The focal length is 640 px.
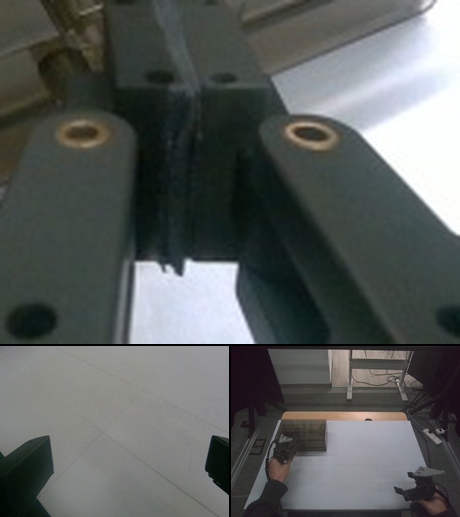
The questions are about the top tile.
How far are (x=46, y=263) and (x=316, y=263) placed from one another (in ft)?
0.092

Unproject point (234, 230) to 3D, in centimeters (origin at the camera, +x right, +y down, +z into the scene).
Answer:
(0.0, 0.8, 9.6)

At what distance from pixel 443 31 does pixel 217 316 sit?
0.122m

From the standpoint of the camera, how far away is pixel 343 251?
0.066 metres

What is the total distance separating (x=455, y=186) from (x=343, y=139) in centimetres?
12.4

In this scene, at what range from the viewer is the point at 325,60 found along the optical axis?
0.208 metres

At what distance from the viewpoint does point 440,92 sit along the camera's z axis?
0.211 meters

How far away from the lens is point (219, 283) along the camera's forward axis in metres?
0.174

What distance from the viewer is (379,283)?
0.206ft

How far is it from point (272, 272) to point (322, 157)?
0.017 metres

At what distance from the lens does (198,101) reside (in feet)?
0.290

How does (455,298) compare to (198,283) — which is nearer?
(455,298)

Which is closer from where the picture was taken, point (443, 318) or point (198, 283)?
point (443, 318)

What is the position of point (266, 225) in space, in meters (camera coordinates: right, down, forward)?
(0.004, 0.007, 0.085)

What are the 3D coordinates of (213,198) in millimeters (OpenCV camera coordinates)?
(-3, 4, 95)

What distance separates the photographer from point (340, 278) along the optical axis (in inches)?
2.58

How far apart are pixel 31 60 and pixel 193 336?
84mm

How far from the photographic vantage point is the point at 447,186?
0.650 ft

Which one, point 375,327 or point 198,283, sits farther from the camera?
point 198,283

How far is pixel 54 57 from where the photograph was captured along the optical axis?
4.67 inches
